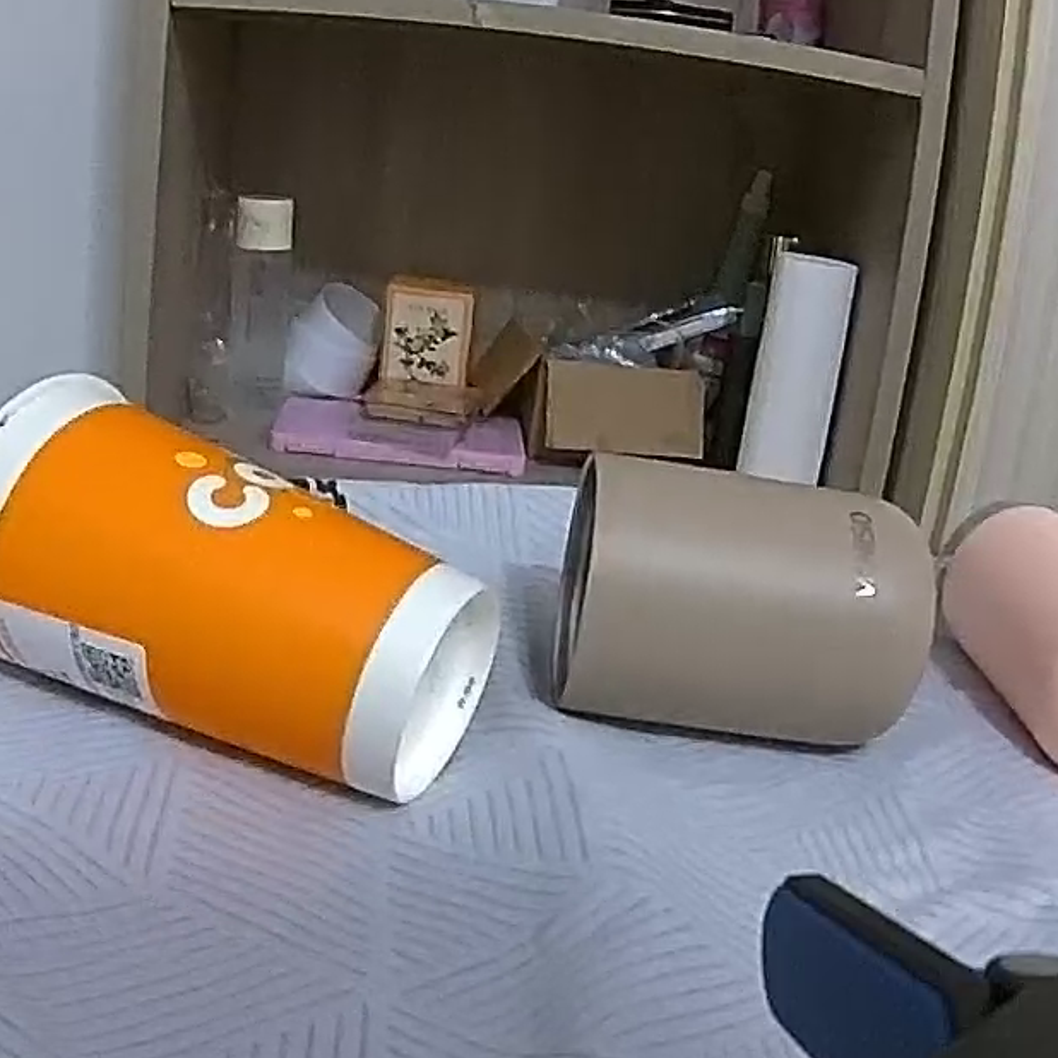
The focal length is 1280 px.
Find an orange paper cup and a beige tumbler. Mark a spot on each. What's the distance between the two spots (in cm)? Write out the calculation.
Orange paper cup: pixel (101, 546), depth ≈ 32.2 cm
Beige tumbler: pixel (719, 601), depth ≈ 33.9 cm
Gap in the image plane ≈ 16.5 cm
Depth gap = 33.9 - 32.2 = 1.7 cm
Straight-line distance = √(gap in the image plane² + depth gap²) = √(16.5² + 1.7²) = 16.6 cm
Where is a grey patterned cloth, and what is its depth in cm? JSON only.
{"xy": [235, 995], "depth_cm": 25.1}
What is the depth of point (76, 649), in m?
0.330
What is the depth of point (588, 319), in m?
1.030
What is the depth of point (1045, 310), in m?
0.671
